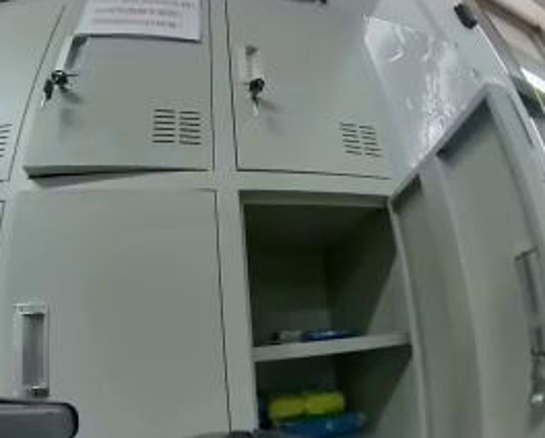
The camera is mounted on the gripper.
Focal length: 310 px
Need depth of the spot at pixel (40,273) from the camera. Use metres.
It's about 0.310 metres away.

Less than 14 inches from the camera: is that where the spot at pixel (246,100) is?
no

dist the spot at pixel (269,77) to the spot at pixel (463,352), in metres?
Best guess: 0.496 metres.

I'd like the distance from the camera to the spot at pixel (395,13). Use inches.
Approximately 64.4 inches.

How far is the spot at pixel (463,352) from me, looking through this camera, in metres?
Roughly 0.294 metres from the viewpoint.

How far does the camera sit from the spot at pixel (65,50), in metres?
I'd say 0.435 metres.

